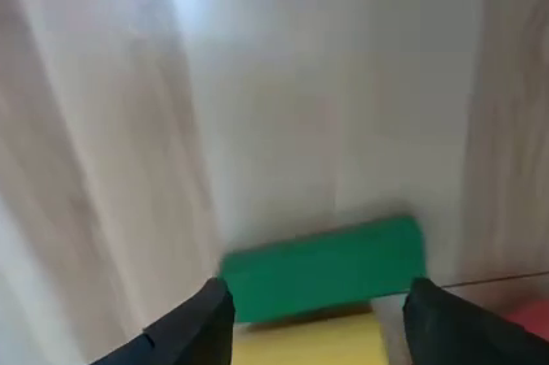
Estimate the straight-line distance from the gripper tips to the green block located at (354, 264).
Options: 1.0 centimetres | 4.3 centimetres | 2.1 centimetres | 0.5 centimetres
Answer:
4.3 centimetres
